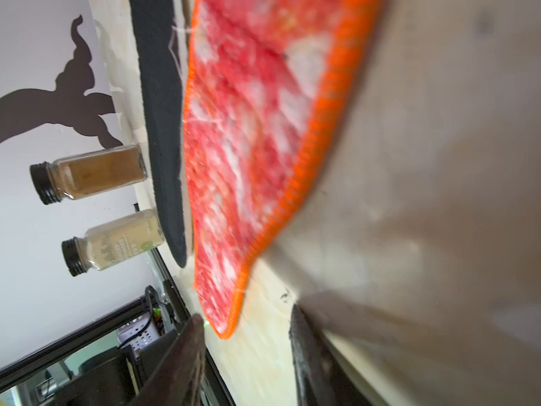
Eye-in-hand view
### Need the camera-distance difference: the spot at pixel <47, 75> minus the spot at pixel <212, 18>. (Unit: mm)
246 millimetres

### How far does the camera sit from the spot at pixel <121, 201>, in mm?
476 millimetres

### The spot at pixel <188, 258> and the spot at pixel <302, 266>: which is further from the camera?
The spot at pixel <188, 258>

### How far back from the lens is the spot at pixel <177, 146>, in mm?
130 millimetres

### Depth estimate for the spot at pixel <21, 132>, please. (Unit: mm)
320 millimetres

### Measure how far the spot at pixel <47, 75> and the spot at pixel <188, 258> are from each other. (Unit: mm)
379 millimetres

